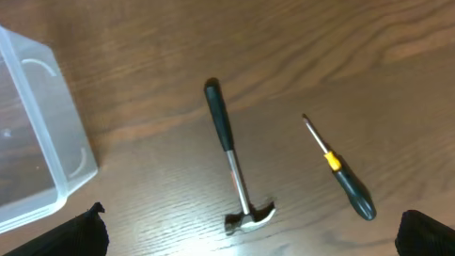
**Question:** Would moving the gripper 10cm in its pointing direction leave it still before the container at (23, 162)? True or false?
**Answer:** True.

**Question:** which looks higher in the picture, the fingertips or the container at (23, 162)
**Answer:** In the picture, the container at (23, 162) appears higher than the fingertips.

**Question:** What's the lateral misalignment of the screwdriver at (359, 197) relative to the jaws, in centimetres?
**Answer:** Looks like 13.2cm right.

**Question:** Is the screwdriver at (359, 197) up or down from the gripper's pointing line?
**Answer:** Move down.

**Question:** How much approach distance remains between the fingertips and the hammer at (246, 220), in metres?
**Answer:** Roughly 0.219m ahead of the tips.

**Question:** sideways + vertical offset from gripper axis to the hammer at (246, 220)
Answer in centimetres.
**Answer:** Go 0.4cm left and 19.2cm down.

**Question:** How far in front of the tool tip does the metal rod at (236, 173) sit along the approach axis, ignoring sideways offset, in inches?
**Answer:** Still 9.5in.

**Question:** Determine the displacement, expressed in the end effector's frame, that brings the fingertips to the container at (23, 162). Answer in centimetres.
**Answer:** Shift 27.3cm left, 12.1cm down and 23.7cm forward.

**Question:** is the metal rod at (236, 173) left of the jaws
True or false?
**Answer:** True.

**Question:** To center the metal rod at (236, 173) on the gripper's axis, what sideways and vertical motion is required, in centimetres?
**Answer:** You'd move 1.7cm left and 13.9cm down.

